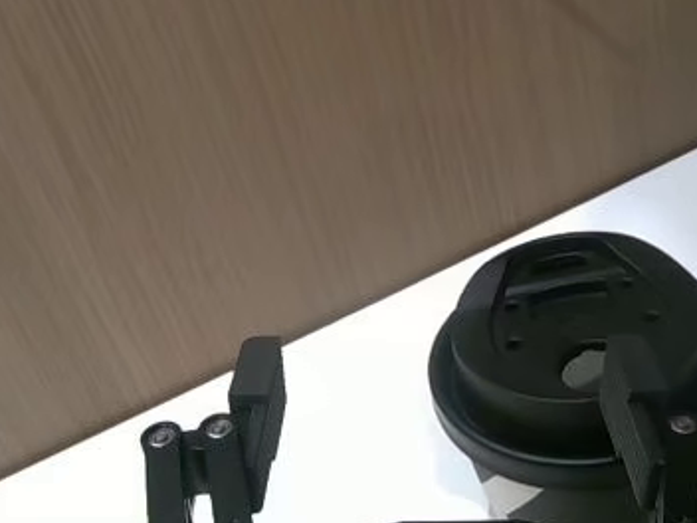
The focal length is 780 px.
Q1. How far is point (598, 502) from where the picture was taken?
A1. 19.4 centimetres

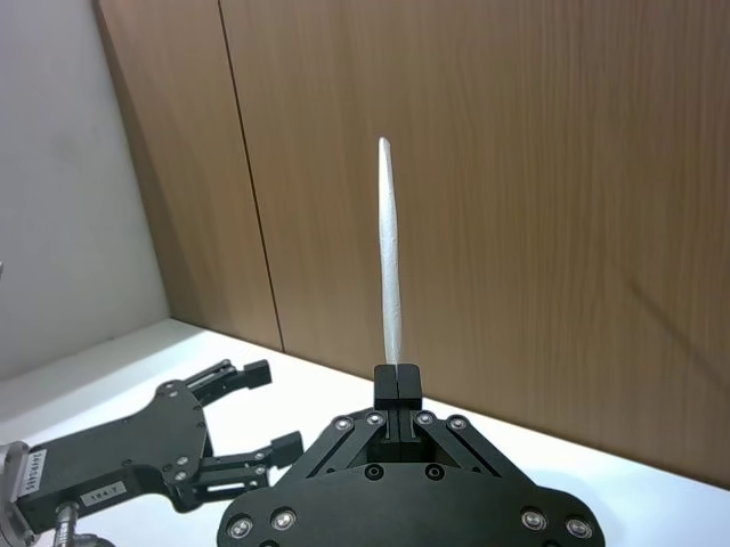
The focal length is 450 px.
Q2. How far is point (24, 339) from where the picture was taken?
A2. 75.8 centimetres

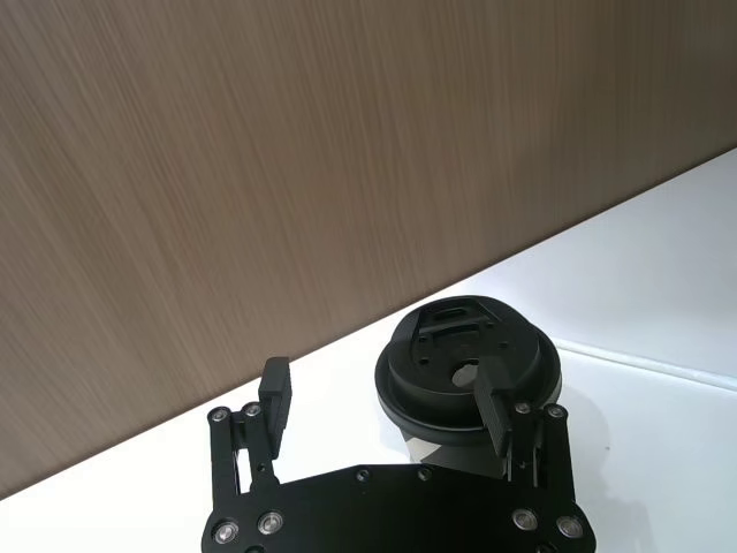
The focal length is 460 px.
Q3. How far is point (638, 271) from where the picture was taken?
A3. 42.0 centimetres

